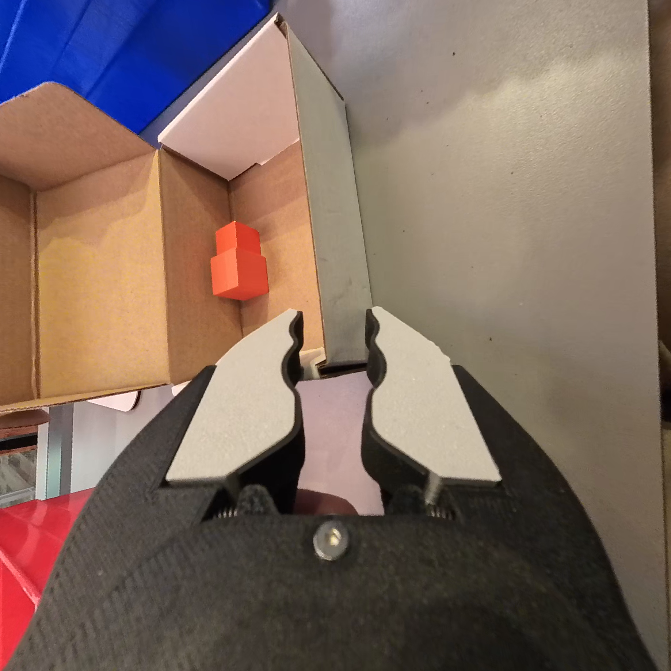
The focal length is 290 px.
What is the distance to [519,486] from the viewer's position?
0.199 ft

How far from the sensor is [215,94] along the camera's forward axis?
153 mm

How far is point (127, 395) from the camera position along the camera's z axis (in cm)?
31.1

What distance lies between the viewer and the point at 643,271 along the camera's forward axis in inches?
3.94

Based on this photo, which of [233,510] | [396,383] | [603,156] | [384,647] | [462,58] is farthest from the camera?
[462,58]

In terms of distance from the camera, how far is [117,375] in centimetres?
17.7

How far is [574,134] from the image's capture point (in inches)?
4.39

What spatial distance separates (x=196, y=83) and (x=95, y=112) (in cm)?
14.7

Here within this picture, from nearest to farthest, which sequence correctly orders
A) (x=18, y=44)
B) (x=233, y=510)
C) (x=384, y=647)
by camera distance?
(x=384, y=647)
(x=233, y=510)
(x=18, y=44)

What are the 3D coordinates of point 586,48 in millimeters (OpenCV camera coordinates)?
(93, -106, 110)

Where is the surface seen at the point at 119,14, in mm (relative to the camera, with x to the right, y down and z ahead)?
(-148, -219, 200)

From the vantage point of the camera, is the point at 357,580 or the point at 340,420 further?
the point at 340,420

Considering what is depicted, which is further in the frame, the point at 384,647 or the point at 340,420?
the point at 340,420

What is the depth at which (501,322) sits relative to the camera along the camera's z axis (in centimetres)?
12.3

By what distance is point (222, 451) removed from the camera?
6.7 cm

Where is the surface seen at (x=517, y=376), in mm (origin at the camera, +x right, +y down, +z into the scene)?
(73, 17, 119)

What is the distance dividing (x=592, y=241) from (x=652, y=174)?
2.6 cm

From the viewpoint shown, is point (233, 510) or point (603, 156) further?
point (603, 156)

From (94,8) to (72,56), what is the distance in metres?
0.054

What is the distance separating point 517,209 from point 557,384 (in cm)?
7.1

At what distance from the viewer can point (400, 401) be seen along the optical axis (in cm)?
8.0

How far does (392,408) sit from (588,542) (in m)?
0.043
